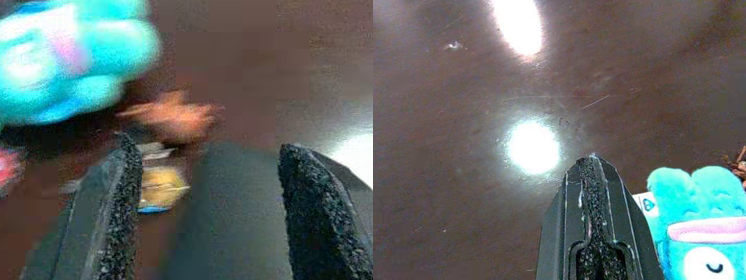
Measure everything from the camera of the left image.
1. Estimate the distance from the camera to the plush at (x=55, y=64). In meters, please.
0.18m.
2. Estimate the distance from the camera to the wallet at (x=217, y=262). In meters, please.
0.15m.
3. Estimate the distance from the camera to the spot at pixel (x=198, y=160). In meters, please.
0.19m.
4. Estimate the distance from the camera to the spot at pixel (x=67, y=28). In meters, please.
0.19m.
